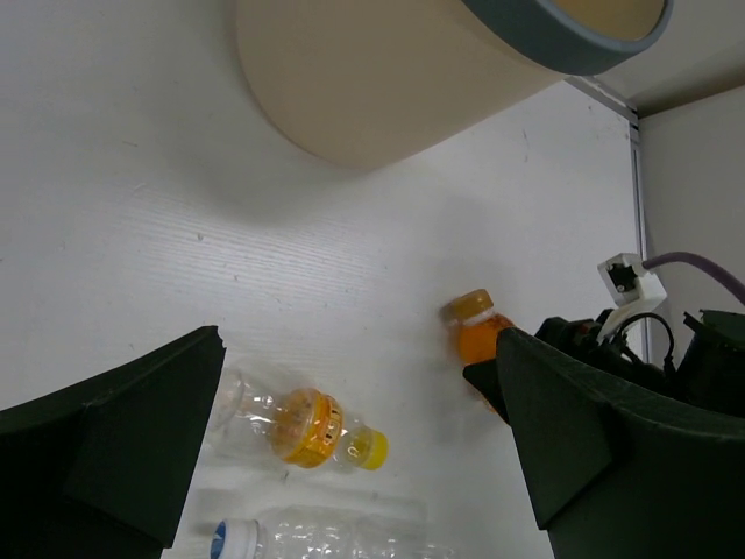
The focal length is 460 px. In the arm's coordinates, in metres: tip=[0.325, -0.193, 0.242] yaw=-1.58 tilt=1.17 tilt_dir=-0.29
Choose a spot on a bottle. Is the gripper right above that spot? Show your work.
Bottle: at (300, 427)
Going straight down, the gripper lands at: (201, 359)
Error right in the image ≈ 0.062 m
Error up in the image ≈ -0.048 m
Image right, in the arm's axes = (cos(yaw), sin(yaw)) = (cos(-1.58), sin(-1.58)) = (-0.009, -1.000)
Image up, in the arm's axes = (-sin(yaw), cos(yaw)) = (1.000, -0.009)
Move = error right × image right + error up × image up = 0.062 × (-0.009, -1.000) + (-0.048) × (1.000, -0.009) = (-0.049, -0.062) m
New position = tip + move = (0.325, -0.193) + (-0.049, -0.062) = (0.276, -0.255) m
Distance to move = √((-0.049)² + (-0.062)²) = 0.079 m
Lined up (within 0.02 m)? 0.079 ≥ 0.02, so no
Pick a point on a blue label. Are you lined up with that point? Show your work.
Blue label: at (218, 540)
Going straight down, the gripper lands at: (201, 359)
Error right in the image ≈ 0.013 m
Error up in the image ≈ -0.121 m
Image right, in the arm's axes = (cos(yaw), sin(yaw)) = (cos(-1.58), sin(-1.58)) = (-0.009, -1.000)
Image up, in the arm's axes = (-sin(yaw), cos(yaw)) = (1.000, -0.009)
Move = error right × image right + error up × image up = 0.013 × (-0.009, -1.000) + (-0.121) × (1.000, -0.009) = (-0.121, -0.012) m
New position = tip + move = (0.325, -0.193) + (-0.121, -0.012) = (0.204, -0.205) m
Distance to move = √((-0.121)² + (-0.012)²) = 0.122 m
Lined up (within 0.02 m)? 0.122 ≥ 0.02, so no
